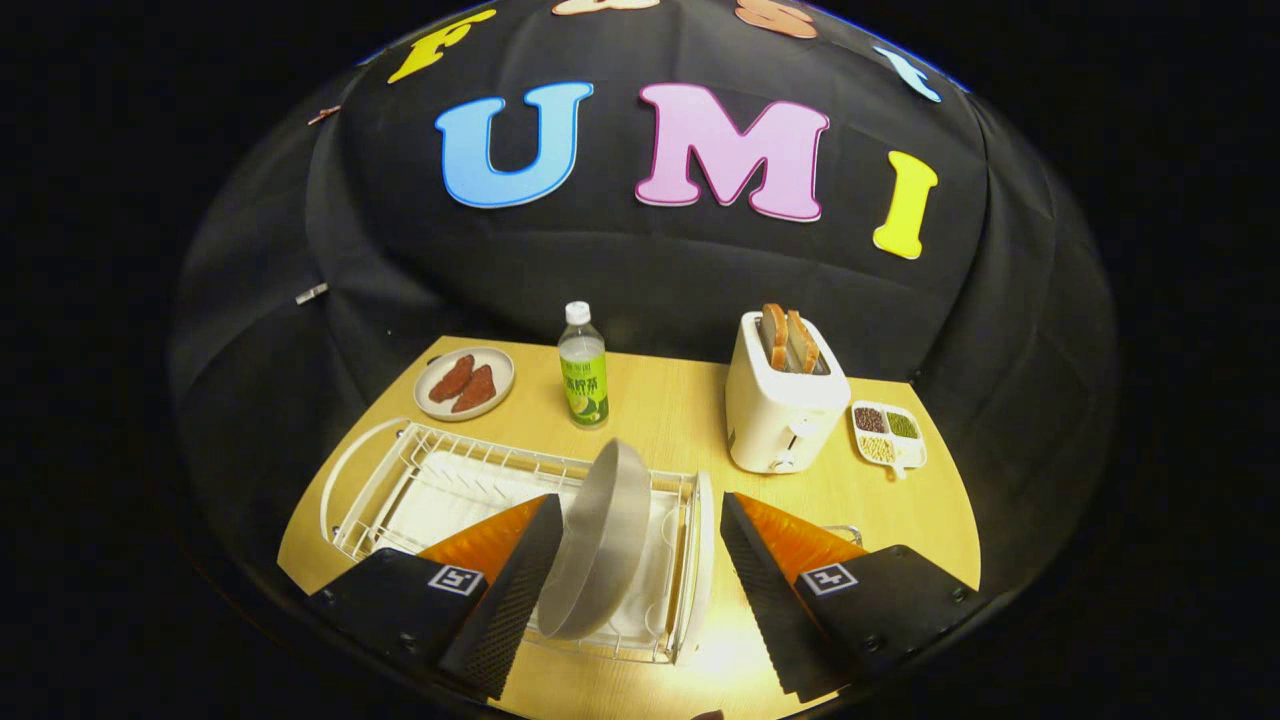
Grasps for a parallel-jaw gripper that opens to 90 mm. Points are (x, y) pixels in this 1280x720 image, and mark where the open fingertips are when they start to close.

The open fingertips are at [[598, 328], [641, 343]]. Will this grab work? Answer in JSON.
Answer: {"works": false, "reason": "misses"}

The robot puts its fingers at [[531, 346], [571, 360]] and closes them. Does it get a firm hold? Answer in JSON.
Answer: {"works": false, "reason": "misses"}

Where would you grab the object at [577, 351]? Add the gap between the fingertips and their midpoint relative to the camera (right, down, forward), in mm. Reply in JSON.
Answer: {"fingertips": [[554, 330], [603, 328]], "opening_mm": 57, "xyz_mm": [-80, -58, 369]}

